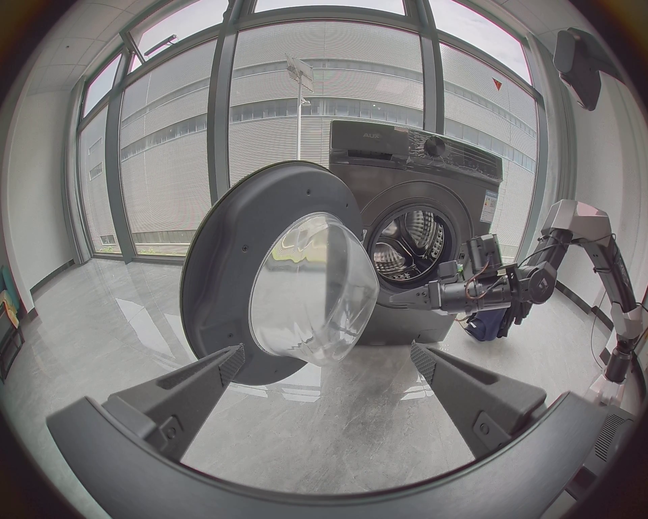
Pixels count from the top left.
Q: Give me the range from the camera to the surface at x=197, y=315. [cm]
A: 19.2 centimetres
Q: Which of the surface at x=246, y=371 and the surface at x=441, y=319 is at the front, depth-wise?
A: The surface at x=246, y=371
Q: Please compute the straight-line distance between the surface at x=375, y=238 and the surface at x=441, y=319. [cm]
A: 49.7 centimetres
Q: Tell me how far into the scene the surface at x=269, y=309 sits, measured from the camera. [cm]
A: 26.0 centimetres
